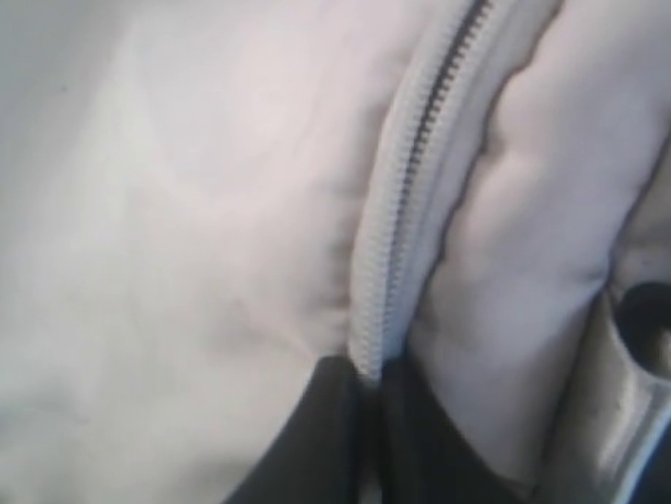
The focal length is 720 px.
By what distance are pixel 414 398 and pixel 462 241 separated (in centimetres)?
2.6

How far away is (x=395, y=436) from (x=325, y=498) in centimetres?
1.7

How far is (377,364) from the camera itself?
112 millimetres

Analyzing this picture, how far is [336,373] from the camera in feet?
0.368

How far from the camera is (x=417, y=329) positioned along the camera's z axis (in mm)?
116

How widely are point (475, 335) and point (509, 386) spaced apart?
1.1 centimetres

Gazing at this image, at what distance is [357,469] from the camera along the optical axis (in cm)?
9.4

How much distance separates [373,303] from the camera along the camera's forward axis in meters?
0.109

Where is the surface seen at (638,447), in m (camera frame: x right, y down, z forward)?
(0.043, 0.028, 0.103)

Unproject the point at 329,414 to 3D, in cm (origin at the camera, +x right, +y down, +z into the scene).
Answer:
(-0.1, 2.2, 9.7)

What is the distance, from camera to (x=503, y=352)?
0.375ft

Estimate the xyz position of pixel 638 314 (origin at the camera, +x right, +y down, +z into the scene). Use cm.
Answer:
(4.7, 1.0, 11.1)

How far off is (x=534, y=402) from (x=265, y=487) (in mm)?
54

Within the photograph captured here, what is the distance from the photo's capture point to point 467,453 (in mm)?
88

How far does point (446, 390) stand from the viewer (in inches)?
4.59

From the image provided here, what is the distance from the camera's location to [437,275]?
114 mm
